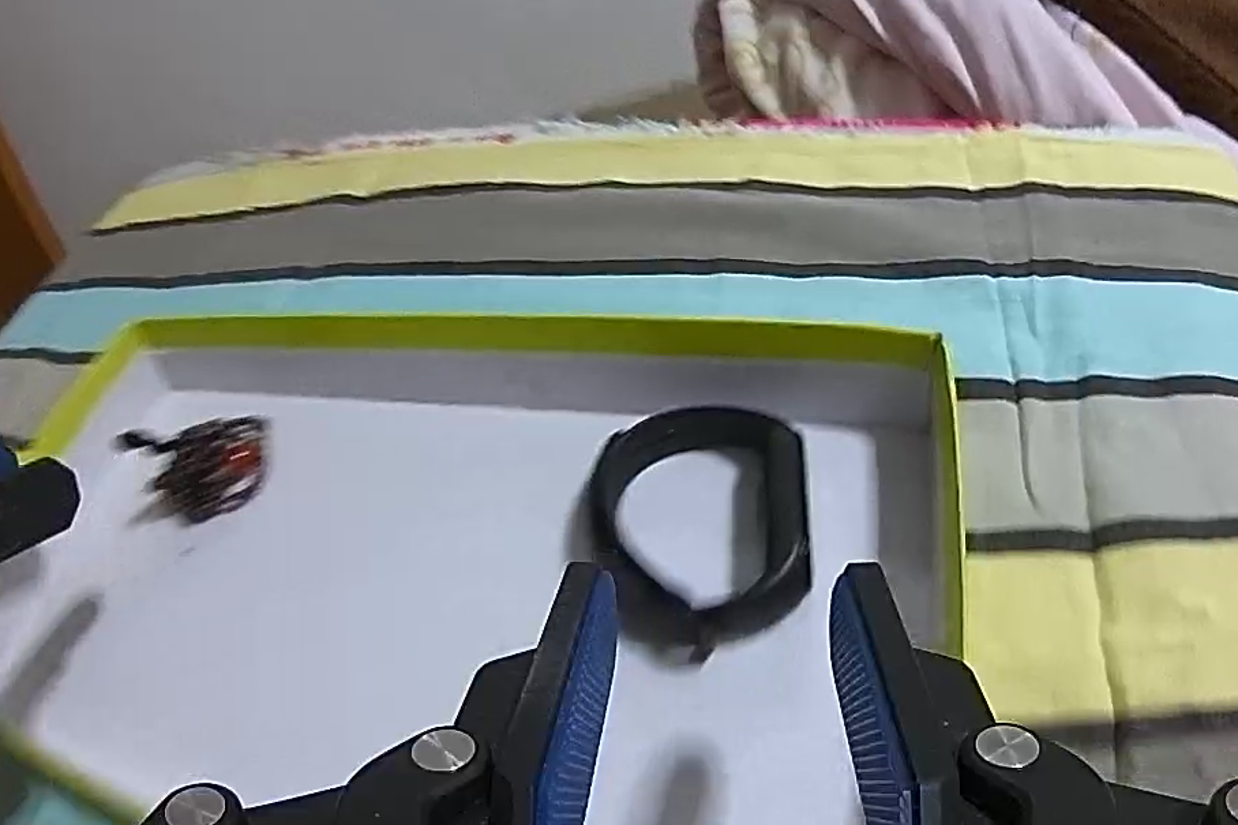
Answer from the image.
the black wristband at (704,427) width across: 0.049 m
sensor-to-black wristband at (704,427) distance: 0.216 m
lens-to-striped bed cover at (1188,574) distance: 0.177 m
